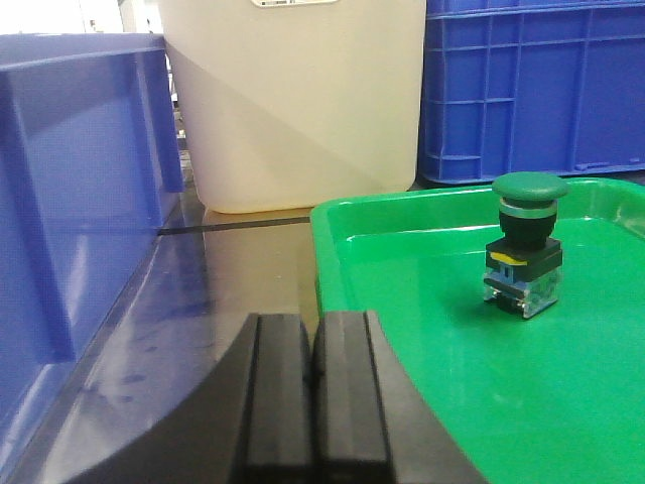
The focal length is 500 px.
What depth would a depth sensor at the camera report for the spot at pixel column 589, row 113 in millimetres?
=> 492 millimeters.
How far does the camera sit from the glossy green tray at column 403, row 334 in millimetres?
=> 277 millimeters.
Give the depth of the spot at pixel column 239, row 66 relative to the camera. I need it in millimetres.
=> 425 millimeters.
